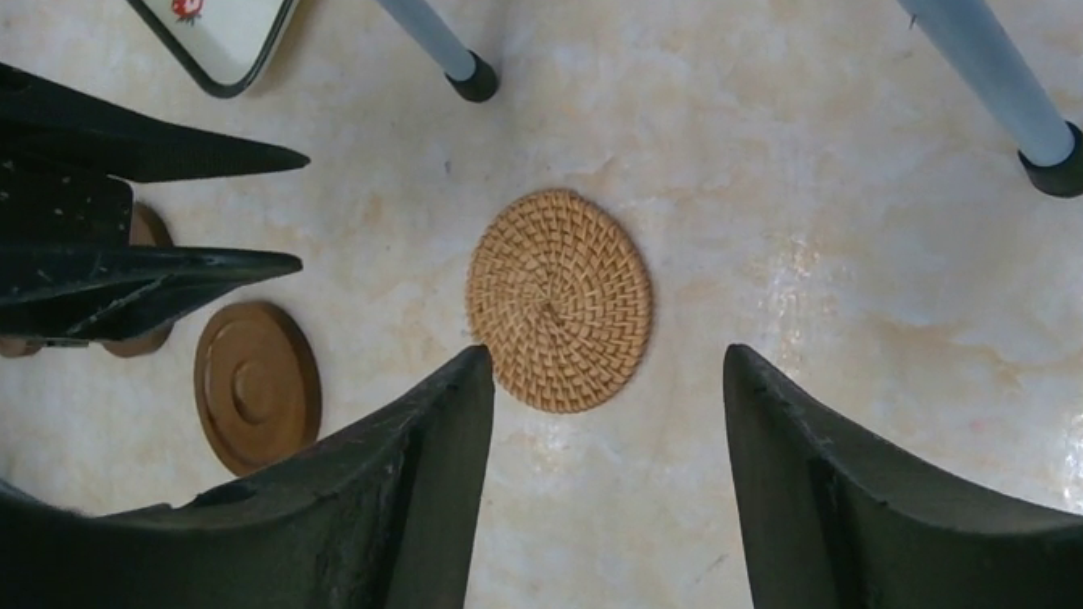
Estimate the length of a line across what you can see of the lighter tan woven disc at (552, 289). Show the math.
Actual size ≈ 9.9 cm
Endpoints: (509, 207), (610, 396)
Apparent size = sqrt((610 - 509)^2 + (396 - 207)^2) = 214 px
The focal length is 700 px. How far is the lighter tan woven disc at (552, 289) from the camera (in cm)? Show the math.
Depth = focal length * actual size / apparent size = 700 * 9.9 / 214 = 32.4 cm
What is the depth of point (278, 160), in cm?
23.3
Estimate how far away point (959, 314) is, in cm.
24.2
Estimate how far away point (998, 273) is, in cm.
23.5
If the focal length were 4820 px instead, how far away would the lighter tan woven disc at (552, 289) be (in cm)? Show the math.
Depth = focal length * actual size / apparent size = 4820 * 9.9 / 214 = 223.0 cm
